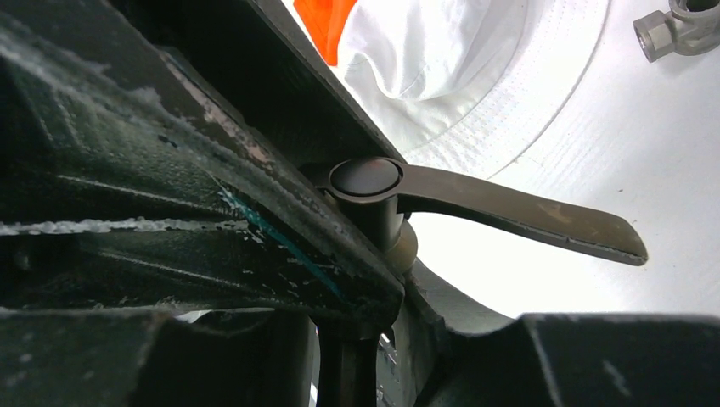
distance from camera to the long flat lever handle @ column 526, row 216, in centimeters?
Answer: 7.5 centimeters.
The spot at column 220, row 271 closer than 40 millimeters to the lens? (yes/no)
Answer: No.
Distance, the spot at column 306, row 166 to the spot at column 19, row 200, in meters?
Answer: 0.057 meters.
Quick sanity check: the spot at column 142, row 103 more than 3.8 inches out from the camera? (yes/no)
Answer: No.
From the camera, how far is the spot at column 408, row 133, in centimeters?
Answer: 29.2 centimeters.
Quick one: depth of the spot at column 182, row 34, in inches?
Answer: 3.2 inches.
